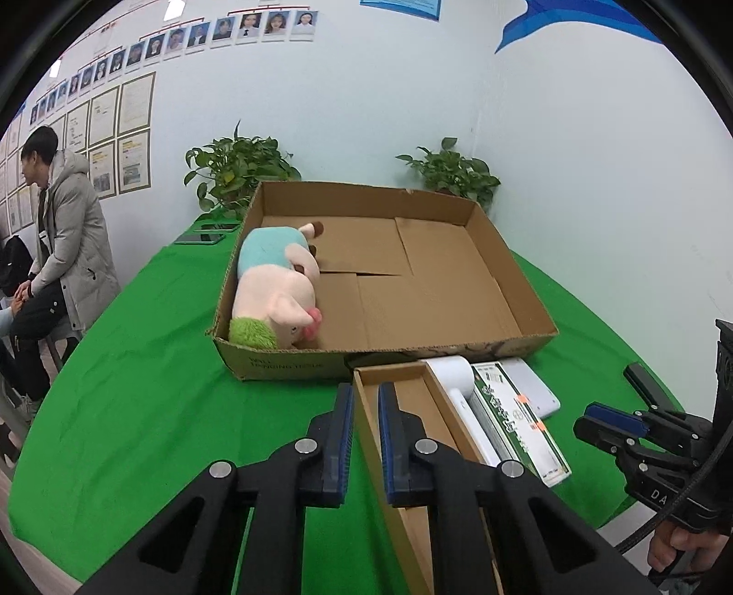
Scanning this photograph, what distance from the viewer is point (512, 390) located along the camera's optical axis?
29.7cm

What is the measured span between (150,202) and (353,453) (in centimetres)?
154.9

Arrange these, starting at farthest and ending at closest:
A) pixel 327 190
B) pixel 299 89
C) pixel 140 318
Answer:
pixel 299 89 > pixel 327 190 > pixel 140 318

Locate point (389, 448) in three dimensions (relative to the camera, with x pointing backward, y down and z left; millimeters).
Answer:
(-79, 40, -7)

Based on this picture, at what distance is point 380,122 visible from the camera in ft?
3.538

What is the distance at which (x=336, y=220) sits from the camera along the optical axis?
1.743 feet

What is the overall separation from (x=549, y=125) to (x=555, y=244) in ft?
1.494

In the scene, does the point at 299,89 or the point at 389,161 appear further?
the point at 389,161

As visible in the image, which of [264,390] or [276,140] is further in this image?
[276,140]

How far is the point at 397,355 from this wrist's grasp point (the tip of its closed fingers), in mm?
172

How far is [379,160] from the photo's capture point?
1186 mm

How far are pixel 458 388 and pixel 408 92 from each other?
1342mm

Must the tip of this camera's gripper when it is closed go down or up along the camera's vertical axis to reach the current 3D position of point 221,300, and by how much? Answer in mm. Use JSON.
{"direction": "up", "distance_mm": 53}

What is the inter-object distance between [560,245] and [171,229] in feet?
5.671

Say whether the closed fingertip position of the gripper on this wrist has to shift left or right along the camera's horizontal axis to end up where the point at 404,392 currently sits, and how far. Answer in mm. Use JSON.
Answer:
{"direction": "right", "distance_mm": 38}

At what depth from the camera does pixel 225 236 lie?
73.9 cm

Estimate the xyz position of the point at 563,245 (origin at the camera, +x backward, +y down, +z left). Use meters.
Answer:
(-0.741, -0.235, -0.649)

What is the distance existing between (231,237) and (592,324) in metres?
1.021

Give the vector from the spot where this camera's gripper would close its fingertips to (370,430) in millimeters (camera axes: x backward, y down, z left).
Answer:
(-89, 59, -3)

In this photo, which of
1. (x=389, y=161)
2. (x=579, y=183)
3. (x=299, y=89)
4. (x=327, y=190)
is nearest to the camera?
(x=327, y=190)

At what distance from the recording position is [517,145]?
0.868m

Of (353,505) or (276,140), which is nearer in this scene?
(353,505)

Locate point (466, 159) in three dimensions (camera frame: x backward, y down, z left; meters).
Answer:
(-1.210, -0.806, -0.511)

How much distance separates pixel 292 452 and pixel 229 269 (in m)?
0.294

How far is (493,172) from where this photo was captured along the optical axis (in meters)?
1.063

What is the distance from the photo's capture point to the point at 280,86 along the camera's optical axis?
902mm

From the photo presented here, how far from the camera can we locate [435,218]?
0.573m
